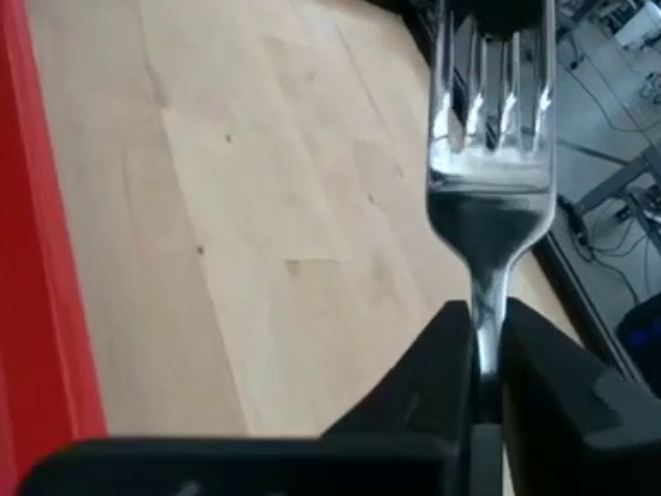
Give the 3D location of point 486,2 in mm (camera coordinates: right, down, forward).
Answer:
(27, -43, 93)

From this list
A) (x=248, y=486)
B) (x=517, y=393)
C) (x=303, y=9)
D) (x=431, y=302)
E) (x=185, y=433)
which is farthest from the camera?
(x=303, y=9)

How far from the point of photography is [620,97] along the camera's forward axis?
11.190ft

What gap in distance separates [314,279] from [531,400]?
237mm

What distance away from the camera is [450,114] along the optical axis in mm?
98

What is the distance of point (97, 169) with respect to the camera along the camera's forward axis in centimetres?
26.8

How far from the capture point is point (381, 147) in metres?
0.410

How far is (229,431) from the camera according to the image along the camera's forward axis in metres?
0.236

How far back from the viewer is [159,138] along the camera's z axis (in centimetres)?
29.8

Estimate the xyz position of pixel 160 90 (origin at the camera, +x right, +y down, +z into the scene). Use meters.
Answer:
(-0.090, -0.085, 0.317)

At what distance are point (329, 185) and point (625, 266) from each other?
9.141 ft

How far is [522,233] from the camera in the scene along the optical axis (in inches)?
3.68

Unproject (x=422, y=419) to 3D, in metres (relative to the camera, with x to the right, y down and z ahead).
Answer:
(0.010, 0.019, 0.062)

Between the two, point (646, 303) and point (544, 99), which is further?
point (646, 303)

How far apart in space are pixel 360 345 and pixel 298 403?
0.052m

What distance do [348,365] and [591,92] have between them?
12.269 feet

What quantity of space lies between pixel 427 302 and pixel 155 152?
6.94 inches

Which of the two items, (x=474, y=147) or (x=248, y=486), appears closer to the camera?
(x=248, y=486)

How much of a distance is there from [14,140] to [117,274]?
0.208 ft

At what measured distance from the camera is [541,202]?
9.3 cm

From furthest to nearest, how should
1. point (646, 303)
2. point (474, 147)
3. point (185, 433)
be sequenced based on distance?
point (646, 303)
point (185, 433)
point (474, 147)

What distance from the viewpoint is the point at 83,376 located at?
0.644ft

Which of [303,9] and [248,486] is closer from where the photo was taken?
[248,486]
